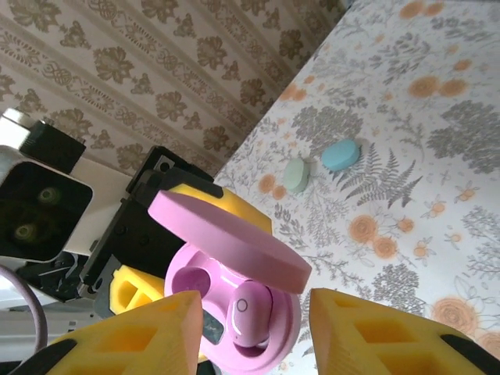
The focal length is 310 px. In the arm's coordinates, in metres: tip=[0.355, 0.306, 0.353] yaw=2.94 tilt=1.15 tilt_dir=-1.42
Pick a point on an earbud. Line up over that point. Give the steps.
Earbud: pixel (251, 304)
Going straight down, the gripper lands at: (279, 310)
Gap right in the image ≈ -0.006 m
Gap up in the image ≈ 0.002 m
Image right, in the arm's axes = (cos(yaw), sin(yaw)) = (cos(2.94), sin(2.94)) = (-0.980, 0.200)
Image up, in the arm's axes = (-sin(yaw), cos(yaw)) = (-0.200, -0.980)
Move = gap right × image right + gap up × image up = -0.006 × (-0.980, 0.200) + 0.002 × (-0.200, -0.980) = (0.005, -0.003) m
Target = tip + move = (0.355, 0.306) + (0.005, -0.003) = (0.360, 0.303) m
Length of the move = √(0.005² + (-0.003)²) = 0.006 m
Lined up to begin with (within 0.02 m)? 0.006 < 0.02, so yes
